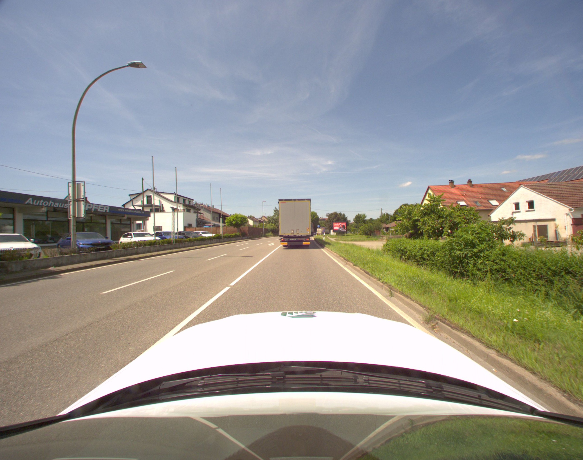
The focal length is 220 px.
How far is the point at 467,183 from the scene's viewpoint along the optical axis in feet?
125

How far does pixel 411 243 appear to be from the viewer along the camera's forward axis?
36.7ft

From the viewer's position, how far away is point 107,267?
31.1 ft

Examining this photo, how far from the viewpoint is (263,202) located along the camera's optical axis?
50.0 meters

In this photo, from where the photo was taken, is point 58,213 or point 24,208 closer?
point 24,208

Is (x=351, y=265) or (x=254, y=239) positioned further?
(x=254, y=239)

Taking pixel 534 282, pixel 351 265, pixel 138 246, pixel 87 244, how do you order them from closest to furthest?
pixel 534 282
pixel 351 265
pixel 87 244
pixel 138 246

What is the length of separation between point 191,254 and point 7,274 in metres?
7.50

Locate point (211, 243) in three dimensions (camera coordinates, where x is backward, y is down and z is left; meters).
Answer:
(-24.82, 1.61, 9.60)

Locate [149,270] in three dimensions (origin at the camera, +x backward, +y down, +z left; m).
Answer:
(-8.77, 1.64, 5.89)

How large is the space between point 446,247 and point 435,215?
4031 mm

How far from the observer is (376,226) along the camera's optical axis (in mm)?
55615

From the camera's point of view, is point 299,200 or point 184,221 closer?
point 299,200

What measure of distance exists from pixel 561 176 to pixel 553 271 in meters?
46.8

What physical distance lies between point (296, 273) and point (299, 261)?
9.12 ft

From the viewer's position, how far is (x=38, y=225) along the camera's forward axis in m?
25.3

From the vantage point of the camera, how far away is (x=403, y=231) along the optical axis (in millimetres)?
14372

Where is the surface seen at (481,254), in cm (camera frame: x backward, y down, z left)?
(-669, 77, -571)

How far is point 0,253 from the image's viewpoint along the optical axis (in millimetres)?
9057

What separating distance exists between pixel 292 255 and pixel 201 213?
4515 centimetres

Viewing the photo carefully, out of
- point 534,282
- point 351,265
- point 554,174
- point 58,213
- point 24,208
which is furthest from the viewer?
point 554,174

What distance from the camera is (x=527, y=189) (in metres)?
23.8

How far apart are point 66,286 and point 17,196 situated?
54.1ft
